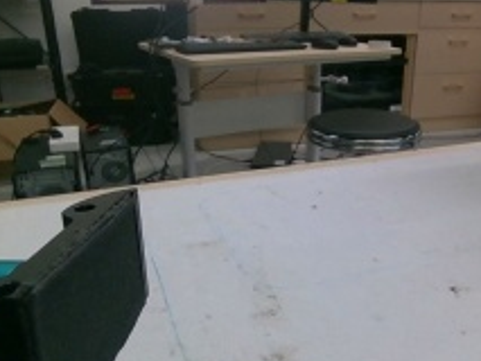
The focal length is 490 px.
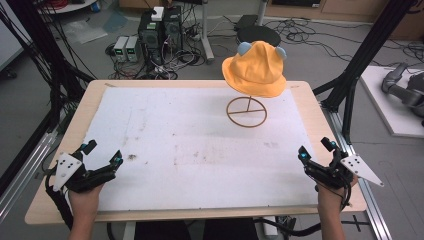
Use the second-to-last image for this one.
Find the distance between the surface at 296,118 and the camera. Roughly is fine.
About 7 feet.
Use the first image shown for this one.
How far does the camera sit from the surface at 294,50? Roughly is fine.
About 5 feet.
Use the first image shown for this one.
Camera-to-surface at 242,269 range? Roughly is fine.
About 1 foot.
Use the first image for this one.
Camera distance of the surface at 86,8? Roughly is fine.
About 9 feet.
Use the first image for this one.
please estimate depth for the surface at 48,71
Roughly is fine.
About 10 feet.
